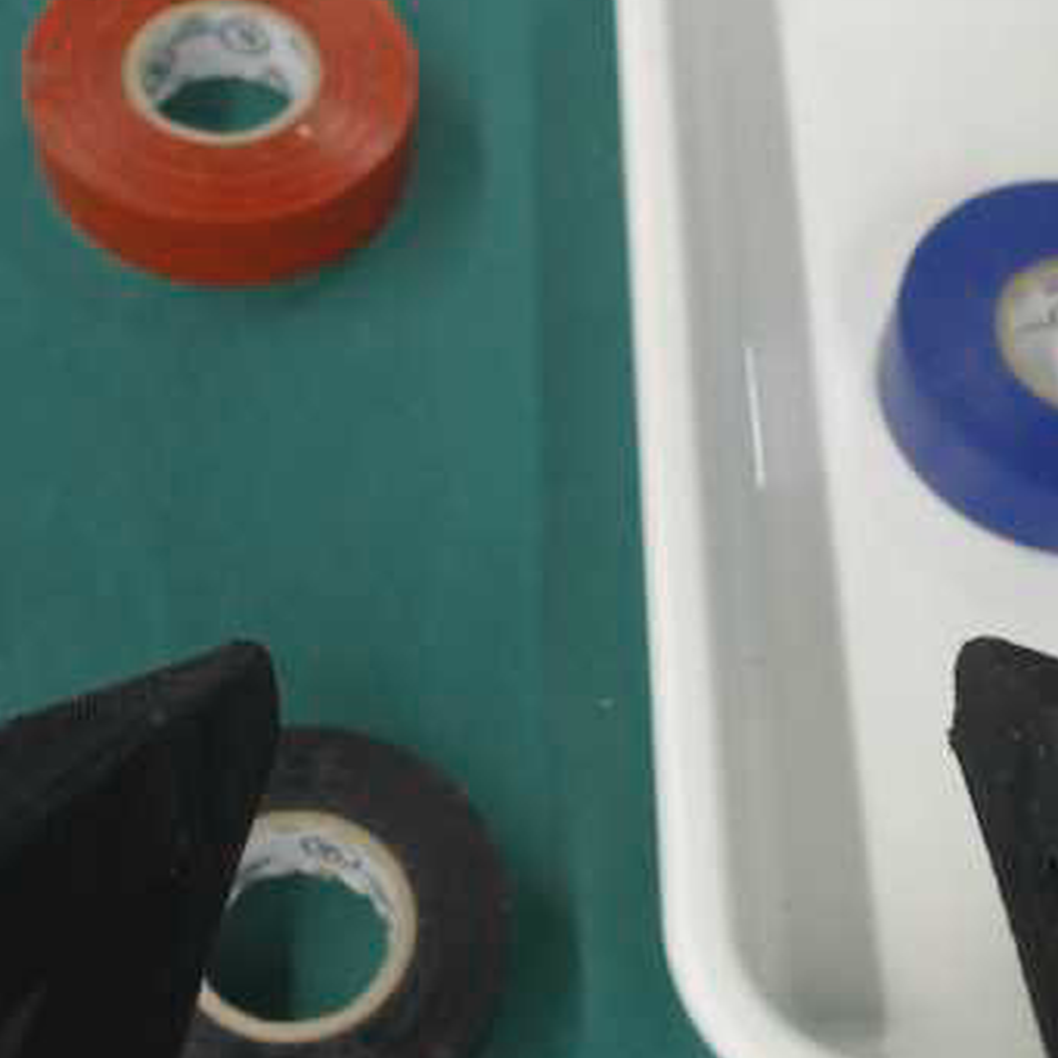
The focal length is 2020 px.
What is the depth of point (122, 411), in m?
0.355
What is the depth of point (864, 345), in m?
0.383
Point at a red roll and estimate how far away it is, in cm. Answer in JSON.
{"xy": [255, 206], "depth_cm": 35.9}
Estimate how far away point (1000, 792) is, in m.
0.142
